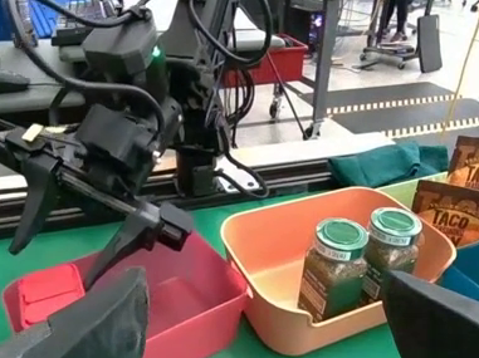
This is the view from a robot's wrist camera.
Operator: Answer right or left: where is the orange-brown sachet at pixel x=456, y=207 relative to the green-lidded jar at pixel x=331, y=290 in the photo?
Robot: right
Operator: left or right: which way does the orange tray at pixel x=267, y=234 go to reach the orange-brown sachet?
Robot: right
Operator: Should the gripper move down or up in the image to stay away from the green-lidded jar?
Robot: up
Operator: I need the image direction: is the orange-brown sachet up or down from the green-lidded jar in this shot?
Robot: up
